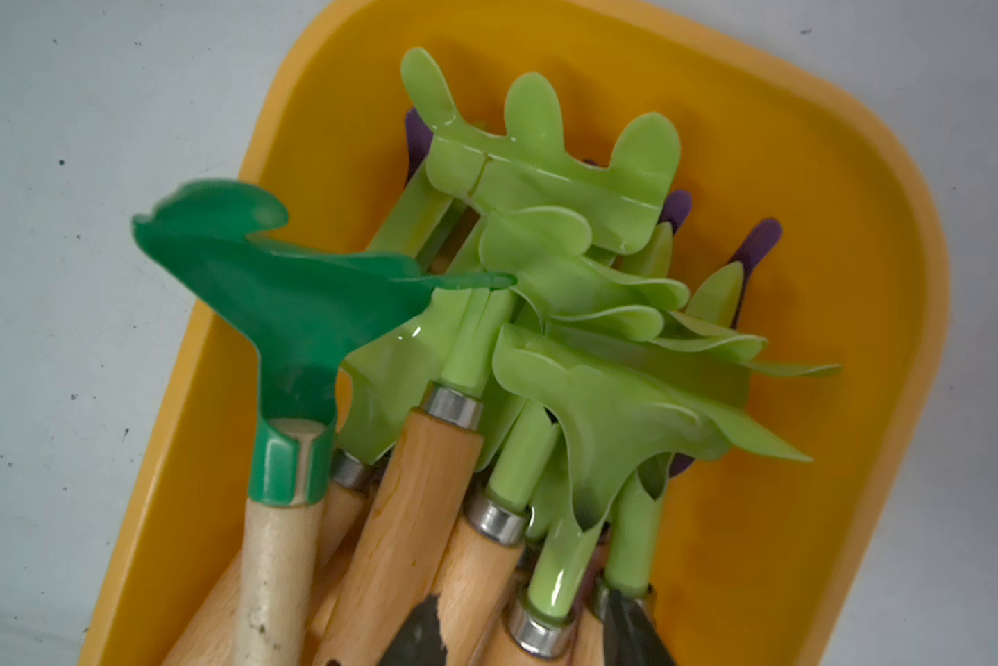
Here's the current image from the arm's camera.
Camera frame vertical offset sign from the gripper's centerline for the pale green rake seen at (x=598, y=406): up
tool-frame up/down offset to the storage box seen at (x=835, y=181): up: 7.4 cm
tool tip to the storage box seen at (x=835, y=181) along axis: 5.6 cm
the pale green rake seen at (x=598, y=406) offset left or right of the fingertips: right: 1.7 cm
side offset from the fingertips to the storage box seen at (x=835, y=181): right: 7.3 cm
